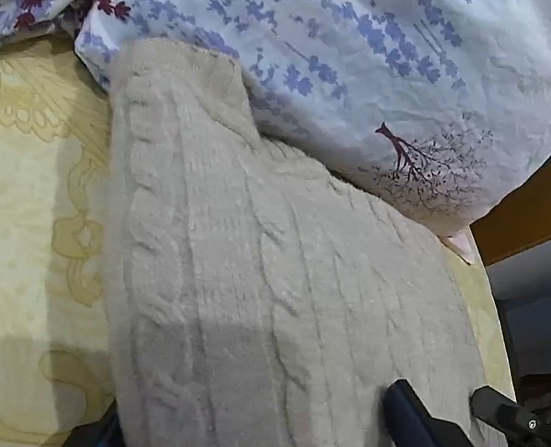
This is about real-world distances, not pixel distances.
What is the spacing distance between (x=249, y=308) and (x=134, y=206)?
0.038 meters

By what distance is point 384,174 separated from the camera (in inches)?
9.30

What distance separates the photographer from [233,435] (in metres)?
0.072

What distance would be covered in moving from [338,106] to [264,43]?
52 mm

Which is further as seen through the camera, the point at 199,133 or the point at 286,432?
the point at 199,133

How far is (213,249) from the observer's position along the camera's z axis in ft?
0.301

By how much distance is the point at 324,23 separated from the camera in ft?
0.487

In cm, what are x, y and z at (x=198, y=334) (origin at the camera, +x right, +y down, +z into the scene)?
(-1.7, 2.4, 8.0)

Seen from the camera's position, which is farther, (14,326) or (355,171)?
(355,171)

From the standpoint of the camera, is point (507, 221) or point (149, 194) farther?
point (507, 221)

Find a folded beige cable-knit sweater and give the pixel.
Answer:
(264,321)

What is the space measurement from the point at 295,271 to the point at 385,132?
0.421 feet

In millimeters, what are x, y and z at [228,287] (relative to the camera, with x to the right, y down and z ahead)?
(-11, 15, 89)

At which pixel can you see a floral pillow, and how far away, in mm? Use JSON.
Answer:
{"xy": [363, 27], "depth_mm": 153}

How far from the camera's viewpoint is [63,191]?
0.391 feet

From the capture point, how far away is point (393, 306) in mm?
138

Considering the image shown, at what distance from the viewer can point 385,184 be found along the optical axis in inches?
9.85

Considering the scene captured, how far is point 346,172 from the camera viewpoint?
23.2 cm

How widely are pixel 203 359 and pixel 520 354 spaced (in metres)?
4.813
